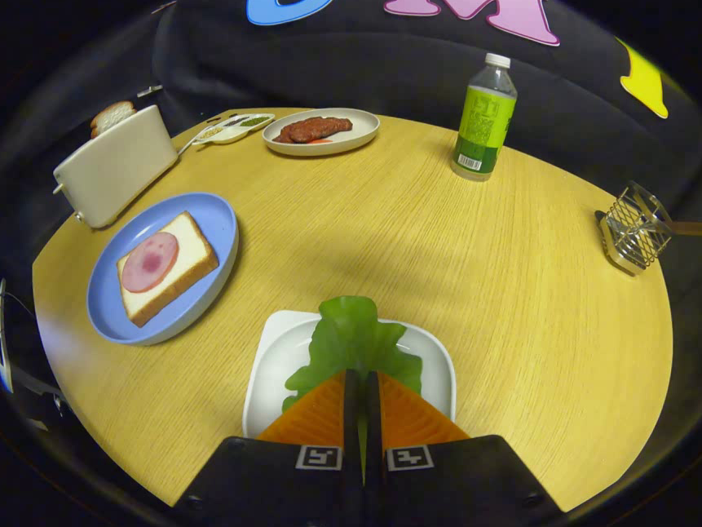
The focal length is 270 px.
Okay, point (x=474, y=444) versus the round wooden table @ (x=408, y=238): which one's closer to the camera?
Point (x=474, y=444).
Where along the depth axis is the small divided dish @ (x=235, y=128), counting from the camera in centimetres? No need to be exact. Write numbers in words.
Forty-seven centimetres.
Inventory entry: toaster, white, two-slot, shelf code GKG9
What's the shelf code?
The shelf code is GKG9.
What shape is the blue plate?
Round.
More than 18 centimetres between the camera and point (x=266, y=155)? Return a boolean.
True
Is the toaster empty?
No, there's bread in it.
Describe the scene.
A gripper with orange fingers holds a green lettuce leaf over a white dish on a wooden table. Around it are a blue plate with bread and a slice of pink meat, a white toaster, a dish of reddish-brown food, a bottle with a green label and a metal utensil. Dark fabric with colourful letter shapes hangs behind the table.
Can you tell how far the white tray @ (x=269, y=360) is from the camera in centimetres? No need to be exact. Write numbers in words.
Seventeen centimetres.
